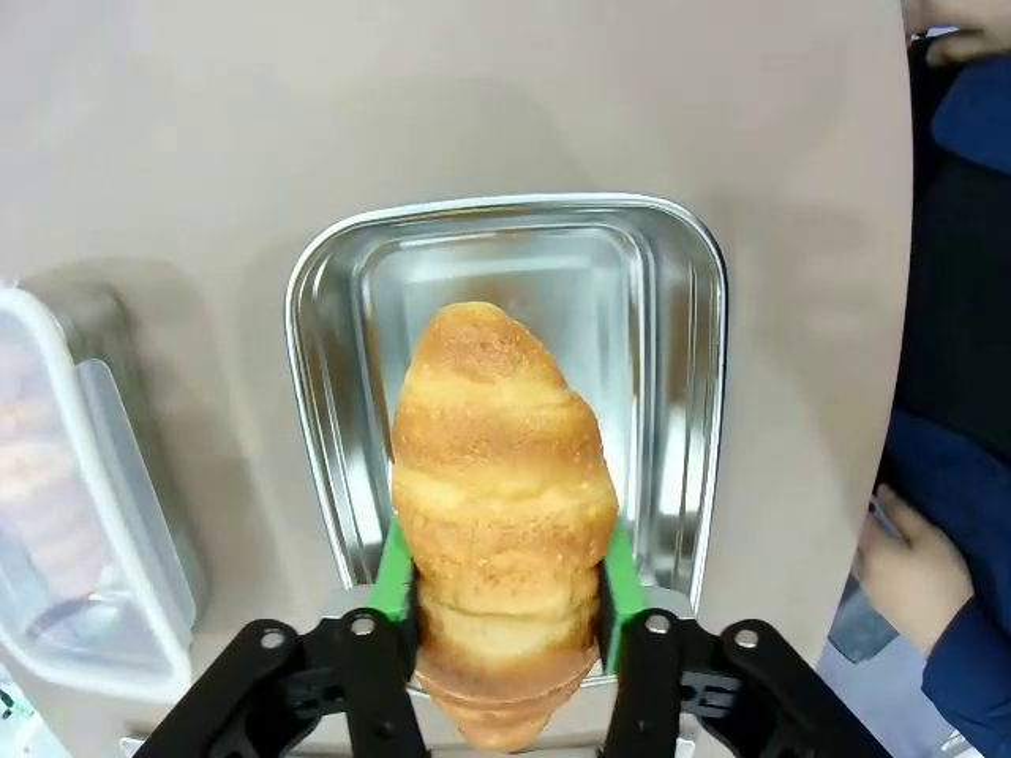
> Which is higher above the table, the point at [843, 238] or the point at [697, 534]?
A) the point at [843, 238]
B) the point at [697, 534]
B) the point at [697, 534]
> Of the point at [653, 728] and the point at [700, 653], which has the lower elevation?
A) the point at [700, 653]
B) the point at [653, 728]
A) the point at [700, 653]
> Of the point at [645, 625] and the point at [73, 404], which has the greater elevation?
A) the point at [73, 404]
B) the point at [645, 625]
B) the point at [645, 625]
